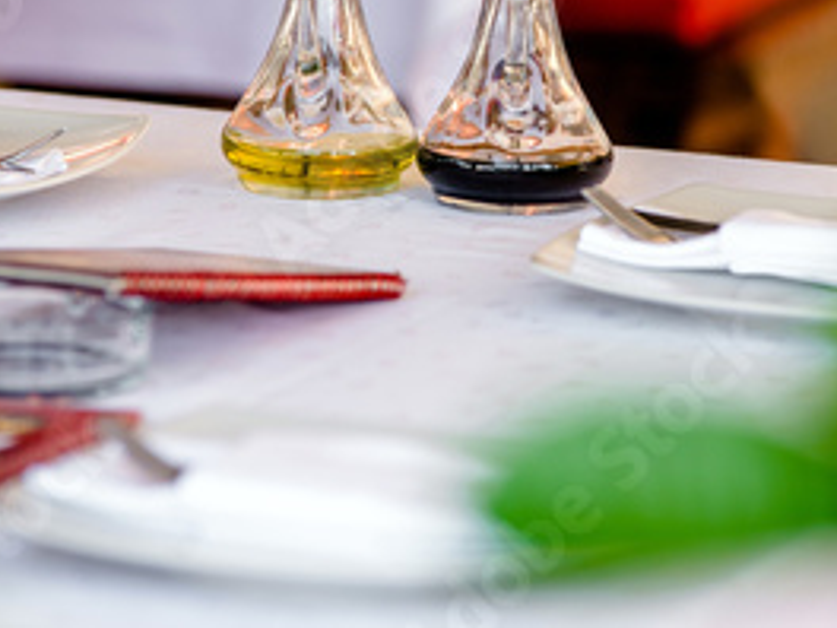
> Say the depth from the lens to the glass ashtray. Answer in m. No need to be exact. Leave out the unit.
1.5
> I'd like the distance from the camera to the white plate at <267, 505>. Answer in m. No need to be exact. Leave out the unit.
1.3
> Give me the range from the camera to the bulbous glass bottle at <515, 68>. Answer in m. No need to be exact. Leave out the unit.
1.8
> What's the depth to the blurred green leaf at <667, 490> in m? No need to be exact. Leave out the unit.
0.8
